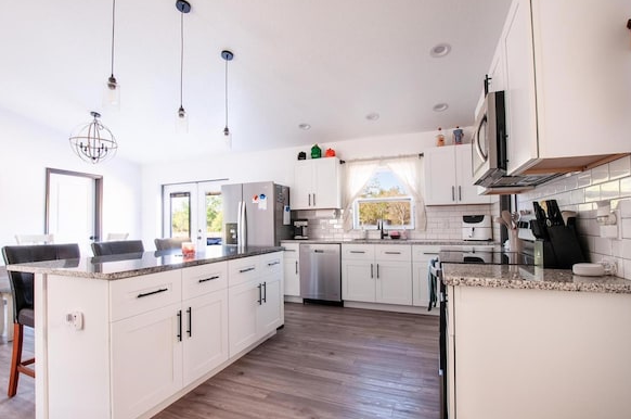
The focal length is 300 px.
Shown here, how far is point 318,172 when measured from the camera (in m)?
4.55

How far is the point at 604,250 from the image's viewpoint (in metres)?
1.35

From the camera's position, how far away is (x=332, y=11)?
2458mm

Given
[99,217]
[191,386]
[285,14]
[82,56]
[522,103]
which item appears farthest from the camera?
[99,217]

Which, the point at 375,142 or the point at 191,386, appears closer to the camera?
the point at 191,386

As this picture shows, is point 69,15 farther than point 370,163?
No

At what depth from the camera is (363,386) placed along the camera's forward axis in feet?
6.73

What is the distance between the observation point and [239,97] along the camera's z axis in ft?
12.1

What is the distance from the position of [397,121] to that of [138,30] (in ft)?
10.0

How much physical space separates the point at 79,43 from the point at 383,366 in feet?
13.7

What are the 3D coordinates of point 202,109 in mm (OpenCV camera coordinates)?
(-1525, -1342, 3995)

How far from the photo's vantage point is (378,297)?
12.7ft

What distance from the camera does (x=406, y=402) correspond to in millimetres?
1867

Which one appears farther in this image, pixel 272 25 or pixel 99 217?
pixel 99 217

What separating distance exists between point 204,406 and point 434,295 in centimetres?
164

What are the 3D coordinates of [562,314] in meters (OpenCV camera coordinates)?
(0.98, 0.42, 1.19)

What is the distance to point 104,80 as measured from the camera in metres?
3.54

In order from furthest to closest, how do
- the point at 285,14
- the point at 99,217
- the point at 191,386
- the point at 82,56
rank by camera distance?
the point at 99,217
the point at 82,56
the point at 285,14
the point at 191,386

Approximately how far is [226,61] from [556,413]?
359 centimetres

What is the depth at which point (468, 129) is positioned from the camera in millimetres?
4034

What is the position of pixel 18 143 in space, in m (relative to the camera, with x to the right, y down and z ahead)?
(-4.38, -0.96, 4.34)

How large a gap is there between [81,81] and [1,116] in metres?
1.74

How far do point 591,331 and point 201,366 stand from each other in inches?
83.9
